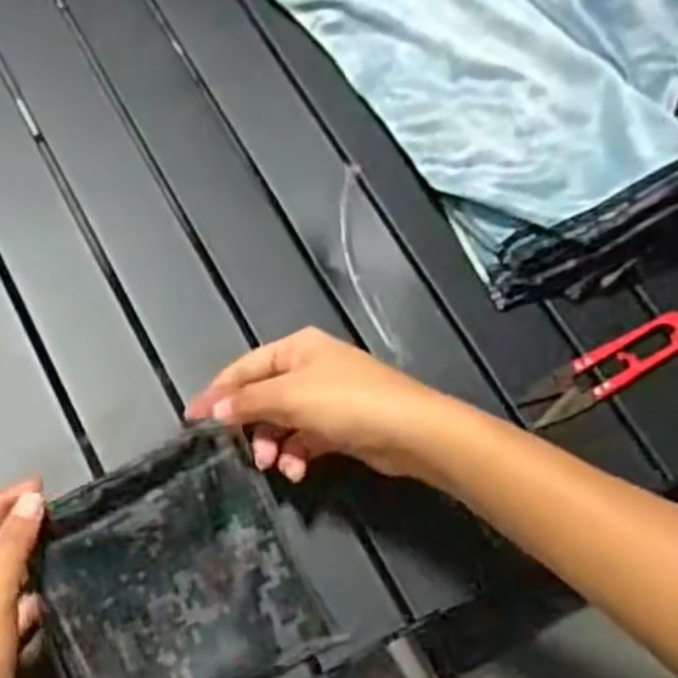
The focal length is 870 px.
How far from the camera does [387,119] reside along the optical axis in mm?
588

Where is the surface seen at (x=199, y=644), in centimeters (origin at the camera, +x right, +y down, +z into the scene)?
(-7.2, 15.7, 43.3)

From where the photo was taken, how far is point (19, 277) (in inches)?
20.13

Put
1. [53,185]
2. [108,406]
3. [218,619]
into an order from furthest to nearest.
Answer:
[53,185] > [108,406] > [218,619]

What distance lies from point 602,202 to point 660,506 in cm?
23.3

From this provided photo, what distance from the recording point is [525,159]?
1.849ft

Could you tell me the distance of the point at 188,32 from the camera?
610mm

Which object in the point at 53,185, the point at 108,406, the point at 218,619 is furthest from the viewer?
the point at 53,185

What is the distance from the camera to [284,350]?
0.446 metres

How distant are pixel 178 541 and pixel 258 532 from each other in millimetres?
43

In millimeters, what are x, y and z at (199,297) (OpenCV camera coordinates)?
(-87, -25, 526)

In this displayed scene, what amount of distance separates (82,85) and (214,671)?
1.272 ft

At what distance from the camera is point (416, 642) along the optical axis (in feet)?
1.815

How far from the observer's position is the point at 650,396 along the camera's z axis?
21.80 inches

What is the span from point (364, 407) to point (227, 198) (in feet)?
0.691

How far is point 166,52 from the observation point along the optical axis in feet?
1.948

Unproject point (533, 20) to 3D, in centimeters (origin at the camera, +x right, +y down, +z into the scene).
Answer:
(12.6, -21.2, 61.3)

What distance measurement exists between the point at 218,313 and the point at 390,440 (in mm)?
165

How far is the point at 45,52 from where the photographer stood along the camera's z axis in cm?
58.1

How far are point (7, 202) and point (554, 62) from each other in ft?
1.207

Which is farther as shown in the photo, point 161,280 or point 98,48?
point 98,48

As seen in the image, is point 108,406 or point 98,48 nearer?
point 108,406
